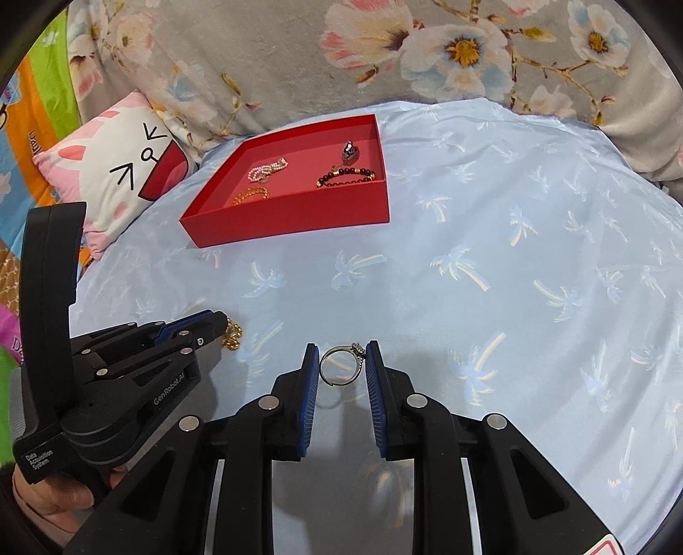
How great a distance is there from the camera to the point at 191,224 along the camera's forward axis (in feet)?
0.885

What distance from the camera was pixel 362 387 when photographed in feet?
0.527

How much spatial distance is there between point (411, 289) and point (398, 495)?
0.484ft

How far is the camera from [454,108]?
1.212ft

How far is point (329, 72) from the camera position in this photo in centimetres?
39.4

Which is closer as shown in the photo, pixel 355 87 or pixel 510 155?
pixel 510 155

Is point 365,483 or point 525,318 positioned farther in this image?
point 525,318

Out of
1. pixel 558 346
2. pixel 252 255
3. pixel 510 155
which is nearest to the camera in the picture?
pixel 558 346

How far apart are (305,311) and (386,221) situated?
0.124m

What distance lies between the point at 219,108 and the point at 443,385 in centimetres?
68.1

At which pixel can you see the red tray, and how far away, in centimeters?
(298,217), 26.1 centimeters

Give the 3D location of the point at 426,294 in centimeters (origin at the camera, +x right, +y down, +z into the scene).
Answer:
(6.4, 0.5, 19.7)

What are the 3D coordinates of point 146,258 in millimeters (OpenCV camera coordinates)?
(-304, -45, 325)

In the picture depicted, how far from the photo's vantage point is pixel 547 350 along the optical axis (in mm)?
143

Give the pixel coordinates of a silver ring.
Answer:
(340, 363)

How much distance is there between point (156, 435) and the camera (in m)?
0.146

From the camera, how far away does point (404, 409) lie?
7.6 cm

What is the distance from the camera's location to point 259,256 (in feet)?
0.868

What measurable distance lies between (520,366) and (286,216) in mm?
246
